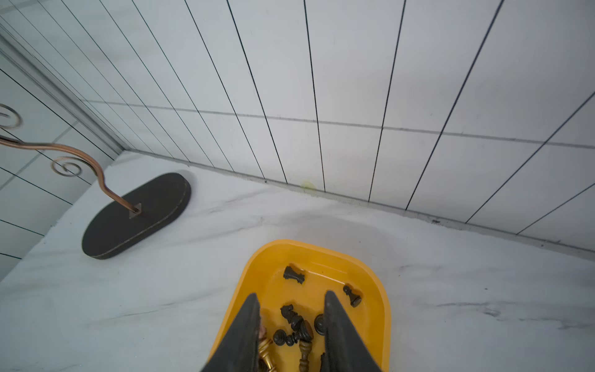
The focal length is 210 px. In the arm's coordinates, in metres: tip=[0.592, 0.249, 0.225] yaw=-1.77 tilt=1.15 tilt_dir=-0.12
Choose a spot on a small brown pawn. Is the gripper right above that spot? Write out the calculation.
Small brown pawn: pixel (354, 298)
Spot straight below the gripper: (320, 342)
Error right in the picture ≈ 0.046 m
Error up in the picture ≈ 0.040 m
Picture right, in the arm's axes = (cos(yaw), sin(yaw)) = (cos(-1.77), sin(-1.77)) = (-0.198, -0.980)
Picture up, in the arm's axes = (-sin(yaw), cos(yaw)) = (0.980, -0.198)
Move = error right * picture right + error up * picture up = 0.046 * (-0.198, -0.980) + 0.040 * (0.980, -0.198) = (0.030, -0.053) m
New position = tip + move = (0.592, 0.249) + (0.030, -0.053) = (0.622, 0.196) m
Length of the move = sqrt(0.030^2 + (-0.053)^2) = 0.061 m
Lined up (within 0.02 m)? 0.061 >= 0.02, so no
